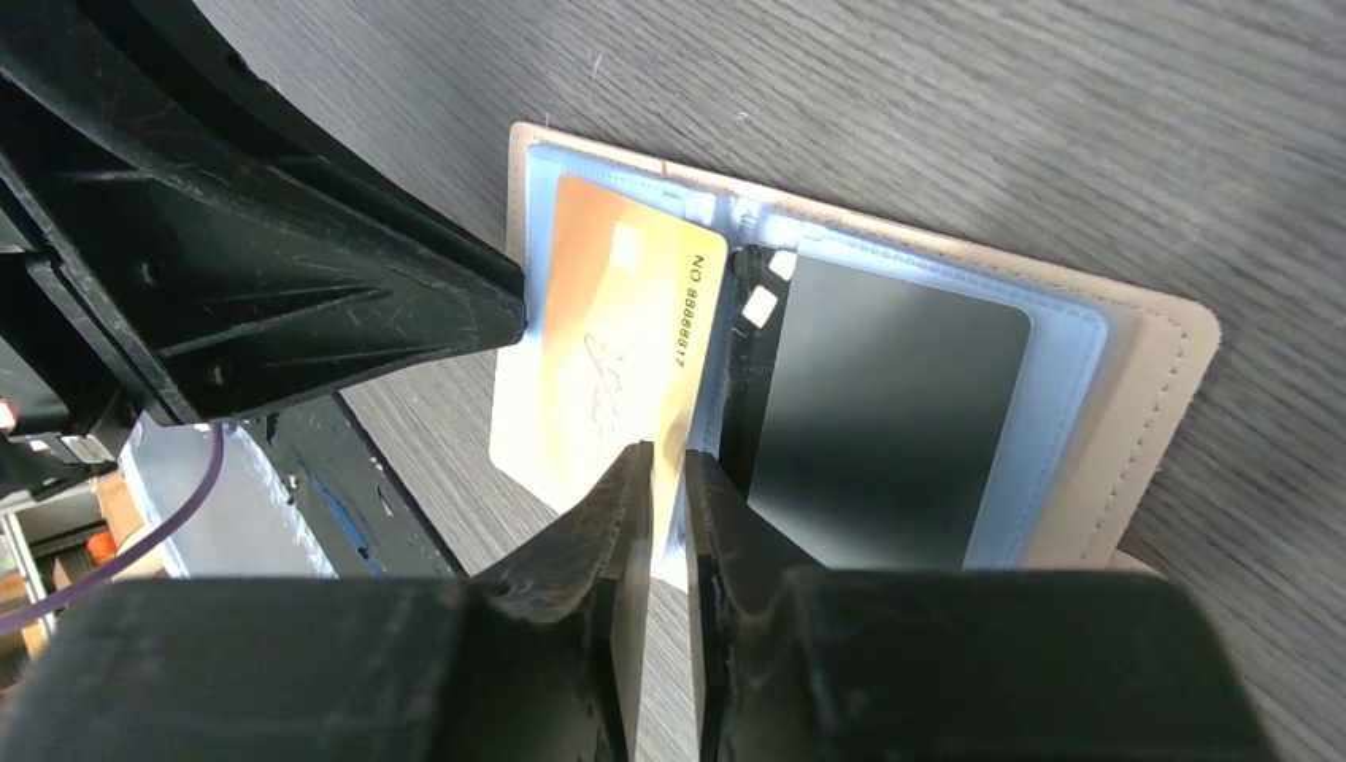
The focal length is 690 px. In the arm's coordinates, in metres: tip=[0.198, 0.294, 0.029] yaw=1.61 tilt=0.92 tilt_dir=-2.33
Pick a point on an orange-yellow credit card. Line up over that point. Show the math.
Orange-yellow credit card: at (600, 373)
Spot straight below the gripper: (713, 440)
Error right in the image ≈ -0.029 m
Error up in the image ≈ 0.013 m
Image right, in the arm's axes = (cos(yaw), sin(yaw)) = (cos(1.61), sin(1.61)) = (-0.039, 0.999)
Image up, in the arm's axes = (-sin(yaw), cos(yaw)) = (-0.999, -0.039)
Move = error right × image right + error up × image up = -0.029 × (-0.039, 0.999) + 0.013 × (-0.999, -0.039) = (-0.012, -0.029) m
Goal = tip + move = (0.198, 0.294) + (-0.012, -0.029) = (0.186, 0.265) m
Length of the move = √((-0.012)² + (-0.029)²) = 0.031 m
Already lined up (within 0.02 m)? 0.031 ≥ 0.02, so no
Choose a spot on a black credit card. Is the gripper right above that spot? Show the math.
Black credit card: at (876, 364)
Spot straight below the gripper: (713, 440)
Error right in the image ≈ 0.042 m
Error up in the image ≈ 0.027 m
Image right, in the arm's axes = (cos(yaw), sin(yaw)) = (cos(1.61), sin(1.61)) = (-0.039, 0.999)
Image up, in the arm's axes = (-sin(yaw), cos(yaw)) = (-0.999, -0.039)
Move = error right × image right + error up × image up = 0.042 × (-0.039, 0.999) + 0.027 × (-0.999, -0.039) = (-0.029, 0.041) m
Goal = tip + move = (0.198, 0.294) + (-0.029, 0.041) = (0.169, 0.335) m
Length of the move = √((-0.029)² + 0.041²) = 0.050 m
Lined up (within 0.02 m)? 0.050 ≥ 0.02, so no
